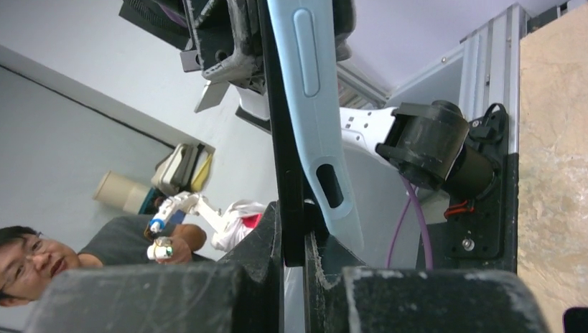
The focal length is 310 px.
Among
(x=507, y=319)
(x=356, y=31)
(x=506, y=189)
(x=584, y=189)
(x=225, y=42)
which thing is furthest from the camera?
(x=356, y=31)

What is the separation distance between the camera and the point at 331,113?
77mm

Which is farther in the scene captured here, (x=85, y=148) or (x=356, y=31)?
(x=85, y=148)

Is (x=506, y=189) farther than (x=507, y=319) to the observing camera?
Yes

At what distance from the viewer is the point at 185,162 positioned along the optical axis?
2.487 m

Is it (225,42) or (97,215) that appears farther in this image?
(97,215)

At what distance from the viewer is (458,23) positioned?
535 mm

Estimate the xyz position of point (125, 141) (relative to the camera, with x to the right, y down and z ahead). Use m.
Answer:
(-1.386, -0.203, 2.567)

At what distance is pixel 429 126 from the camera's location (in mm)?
320

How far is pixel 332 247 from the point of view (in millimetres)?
89

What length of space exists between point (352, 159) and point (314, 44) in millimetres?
665

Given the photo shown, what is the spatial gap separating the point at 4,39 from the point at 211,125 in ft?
4.833

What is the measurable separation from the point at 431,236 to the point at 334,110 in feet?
1.343

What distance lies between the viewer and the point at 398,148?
336 mm

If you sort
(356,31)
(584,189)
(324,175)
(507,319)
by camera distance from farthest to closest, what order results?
(356,31) > (584,189) > (324,175) > (507,319)

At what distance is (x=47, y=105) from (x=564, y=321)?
120.61 inches

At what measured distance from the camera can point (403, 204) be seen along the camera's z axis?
0.497 meters

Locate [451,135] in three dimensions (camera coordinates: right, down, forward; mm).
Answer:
(162, -31, 317)

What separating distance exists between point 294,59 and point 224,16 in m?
0.075

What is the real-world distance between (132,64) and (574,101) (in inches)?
108.69

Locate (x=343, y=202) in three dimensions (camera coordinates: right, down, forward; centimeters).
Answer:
(1.5, 1.1, 9.6)

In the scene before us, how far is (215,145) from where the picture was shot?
8.600 feet

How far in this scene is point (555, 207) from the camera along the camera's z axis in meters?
0.307
